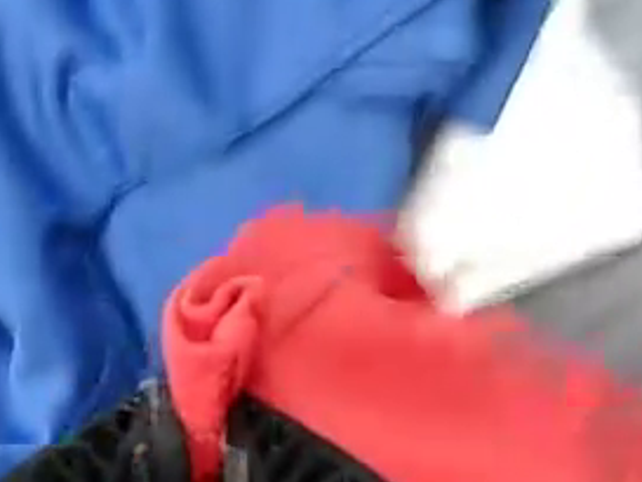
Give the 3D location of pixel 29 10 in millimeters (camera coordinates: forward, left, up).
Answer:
(250, 69, 55)

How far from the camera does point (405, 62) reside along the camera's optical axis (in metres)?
0.262

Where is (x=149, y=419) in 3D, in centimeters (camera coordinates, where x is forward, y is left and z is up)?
(12.9, 2.1, -2.2)

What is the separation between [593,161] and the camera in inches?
12.09

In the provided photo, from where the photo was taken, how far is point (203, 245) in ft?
0.856

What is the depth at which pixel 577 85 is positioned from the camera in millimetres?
305

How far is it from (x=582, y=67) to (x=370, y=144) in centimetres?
7.8

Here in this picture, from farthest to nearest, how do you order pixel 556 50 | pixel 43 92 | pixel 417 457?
pixel 556 50 > pixel 43 92 > pixel 417 457

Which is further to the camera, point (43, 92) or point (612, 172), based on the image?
point (612, 172)

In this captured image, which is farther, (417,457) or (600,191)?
(600,191)

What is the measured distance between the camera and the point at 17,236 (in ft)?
0.802

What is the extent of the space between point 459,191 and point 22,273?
0.416 ft

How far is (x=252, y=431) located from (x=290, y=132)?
13.8 cm

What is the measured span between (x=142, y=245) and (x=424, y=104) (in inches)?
3.17

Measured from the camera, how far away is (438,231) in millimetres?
305

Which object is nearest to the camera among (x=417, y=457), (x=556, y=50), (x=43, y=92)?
(x=417, y=457)

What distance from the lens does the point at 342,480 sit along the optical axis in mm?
113

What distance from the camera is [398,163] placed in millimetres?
267

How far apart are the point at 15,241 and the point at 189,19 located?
0.066 meters

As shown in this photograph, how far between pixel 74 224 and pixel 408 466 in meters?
0.125

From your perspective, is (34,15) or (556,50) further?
(556,50)

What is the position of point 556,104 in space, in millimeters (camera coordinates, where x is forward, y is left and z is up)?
(305, -65, 38)

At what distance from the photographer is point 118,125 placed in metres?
0.247
